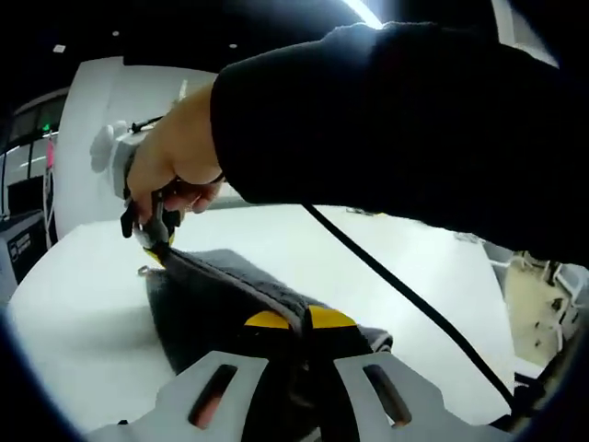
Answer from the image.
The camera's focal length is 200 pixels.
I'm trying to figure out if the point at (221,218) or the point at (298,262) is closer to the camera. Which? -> The point at (298,262).
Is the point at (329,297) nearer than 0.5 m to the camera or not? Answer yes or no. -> Yes.
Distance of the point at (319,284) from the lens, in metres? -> Approximately 0.314 m.
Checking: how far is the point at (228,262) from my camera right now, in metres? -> Approximately 0.330 m.
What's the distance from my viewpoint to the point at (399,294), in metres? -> Approximately 0.276 m.
